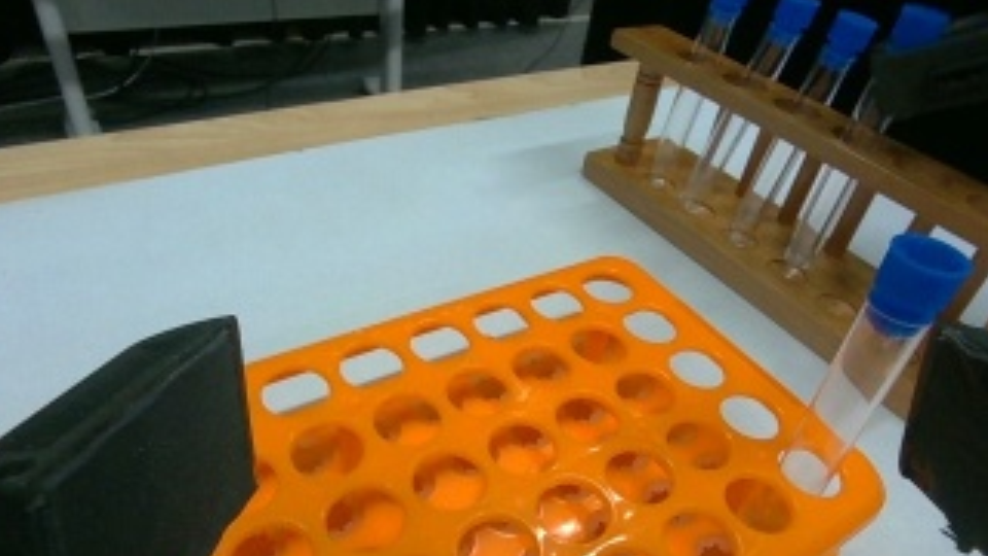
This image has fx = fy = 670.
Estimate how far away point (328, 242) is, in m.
0.318
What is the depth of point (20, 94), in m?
1.629
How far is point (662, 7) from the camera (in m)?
1.309
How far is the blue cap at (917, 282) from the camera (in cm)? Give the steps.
True size ~ 2.2 cm
Opposite edges: (891, 335), (938, 241)
Size in pixels = sqrt((938 - 891)**2 + (335 - 241)**2) = 105 px
Depth = focal length * true size / size in pixels = 670 * 2.2 / 105 = 14.0 cm
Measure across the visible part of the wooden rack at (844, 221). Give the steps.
True size ~ 9.0 cm
Opposite edges: (790, 332), (884, 141)
Size in pixels = sqrt((884 - 790)**2 + (332 - 141)**2) = 213 px
